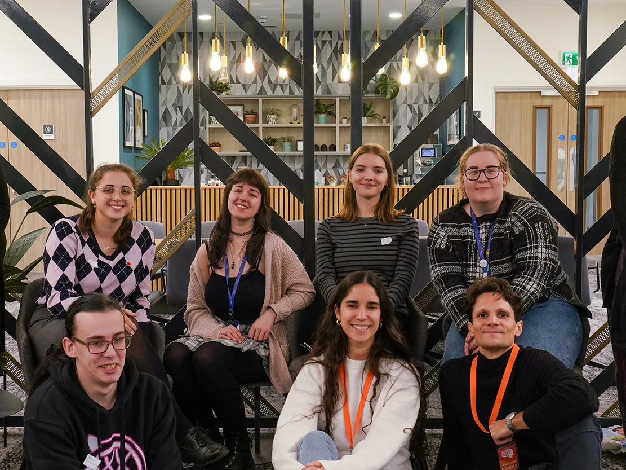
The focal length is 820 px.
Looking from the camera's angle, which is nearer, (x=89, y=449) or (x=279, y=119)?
(x=89, y=449)

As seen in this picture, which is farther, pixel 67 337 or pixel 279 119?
pixel 279 119

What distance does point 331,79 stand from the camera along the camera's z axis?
11.2 m

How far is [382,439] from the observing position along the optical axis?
2.46m

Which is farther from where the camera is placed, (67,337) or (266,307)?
(266,307)

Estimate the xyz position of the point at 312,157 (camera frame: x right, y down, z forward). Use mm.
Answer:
(-5, -344, 3673)

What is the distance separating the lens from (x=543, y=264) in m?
3.10

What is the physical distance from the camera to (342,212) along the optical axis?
345 centimetres

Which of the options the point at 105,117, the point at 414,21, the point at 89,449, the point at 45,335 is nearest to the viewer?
the point at 89,449

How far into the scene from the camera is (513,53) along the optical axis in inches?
411

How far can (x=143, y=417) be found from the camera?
2179mm

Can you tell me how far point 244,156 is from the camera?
11.3 metres

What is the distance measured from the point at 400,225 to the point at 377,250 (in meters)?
0.15

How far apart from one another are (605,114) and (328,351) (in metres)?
8.94

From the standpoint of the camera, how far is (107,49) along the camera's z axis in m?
8.91

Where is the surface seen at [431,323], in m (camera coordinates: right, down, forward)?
(0.58, 0.43, 4.04)

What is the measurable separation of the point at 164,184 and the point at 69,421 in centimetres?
645

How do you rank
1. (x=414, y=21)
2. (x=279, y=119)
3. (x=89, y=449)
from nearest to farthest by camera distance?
(x=89, y=449), (x=414, y=21), (x=279, y=119)

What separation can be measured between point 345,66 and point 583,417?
6374mm

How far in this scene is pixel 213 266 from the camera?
10.9 feet

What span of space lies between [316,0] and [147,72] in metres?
2.36

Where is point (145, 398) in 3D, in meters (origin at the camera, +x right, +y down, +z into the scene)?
(-0.46, 0.45, 2.21)

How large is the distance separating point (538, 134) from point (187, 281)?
7.65 metres
